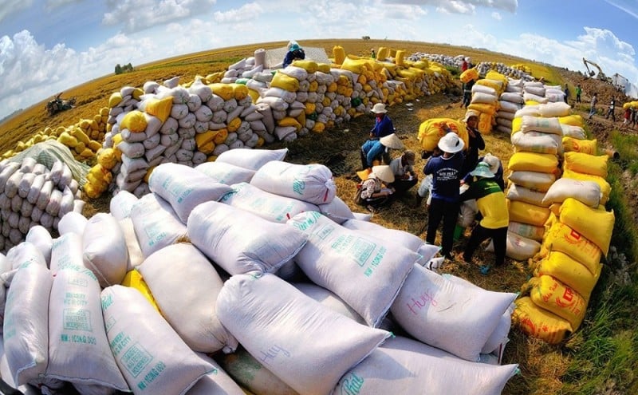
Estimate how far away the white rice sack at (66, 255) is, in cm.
274.0
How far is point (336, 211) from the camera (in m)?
3.307
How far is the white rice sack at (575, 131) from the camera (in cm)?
524.2
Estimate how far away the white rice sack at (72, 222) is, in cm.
354.5
